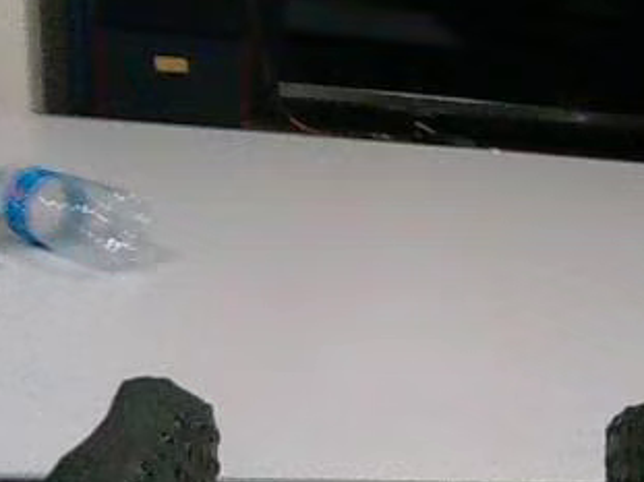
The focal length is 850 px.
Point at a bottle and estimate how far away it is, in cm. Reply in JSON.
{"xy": [92, 222], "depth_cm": 53.2}
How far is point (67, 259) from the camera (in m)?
0.56
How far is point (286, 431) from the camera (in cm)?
38.8
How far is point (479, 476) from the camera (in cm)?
36.7
